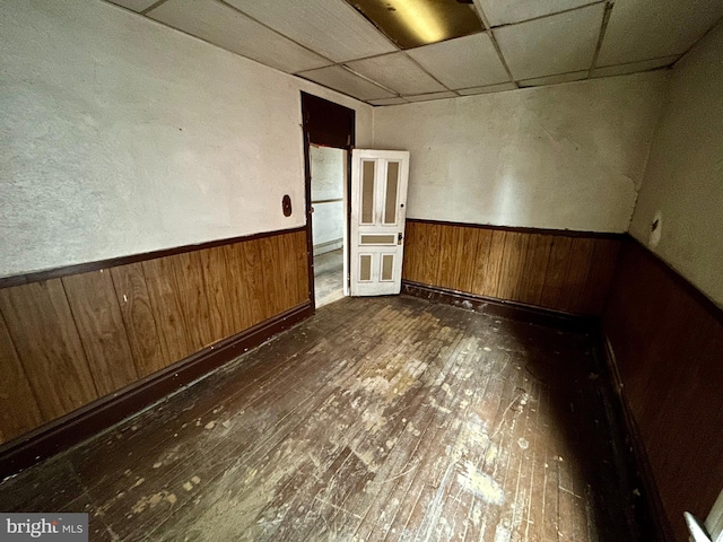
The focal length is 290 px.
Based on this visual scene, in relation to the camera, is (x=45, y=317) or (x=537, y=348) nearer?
(x=45, y=317)

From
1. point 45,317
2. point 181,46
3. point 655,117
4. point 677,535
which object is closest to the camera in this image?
point 677,535

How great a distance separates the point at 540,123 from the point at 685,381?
2.70 meters

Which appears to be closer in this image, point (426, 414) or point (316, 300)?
point (426, 414)

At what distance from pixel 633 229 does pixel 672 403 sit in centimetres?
189

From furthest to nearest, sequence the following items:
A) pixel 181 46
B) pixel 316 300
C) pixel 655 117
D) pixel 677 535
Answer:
1. pixel 316 300
2. pixel 655 117
3. pixel 181 46
4. pixel 677 535

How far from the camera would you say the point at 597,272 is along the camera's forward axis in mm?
3020

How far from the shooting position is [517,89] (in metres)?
3.07

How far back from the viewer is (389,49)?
214 centimetres

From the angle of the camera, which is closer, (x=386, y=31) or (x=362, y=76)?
(x=386, y=31)

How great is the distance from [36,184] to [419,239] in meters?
3.60

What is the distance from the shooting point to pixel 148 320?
2.07m

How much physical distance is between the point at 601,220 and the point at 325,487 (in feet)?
11.2

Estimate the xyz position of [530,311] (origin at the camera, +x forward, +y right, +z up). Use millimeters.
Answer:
(3428, 2009, -477)

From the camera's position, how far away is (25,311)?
5.07 ft

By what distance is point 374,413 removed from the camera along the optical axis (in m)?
2.04

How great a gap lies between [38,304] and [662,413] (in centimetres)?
338

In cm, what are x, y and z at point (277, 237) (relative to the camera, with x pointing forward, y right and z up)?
(292, -85, 34)

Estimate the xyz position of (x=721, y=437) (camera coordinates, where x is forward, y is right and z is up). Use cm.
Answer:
(105, 131, -61)

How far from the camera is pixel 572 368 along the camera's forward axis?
2.57 meters

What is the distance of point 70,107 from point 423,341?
3088 millimetres

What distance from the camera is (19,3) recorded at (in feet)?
4.48

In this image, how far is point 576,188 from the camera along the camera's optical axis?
9.81ft
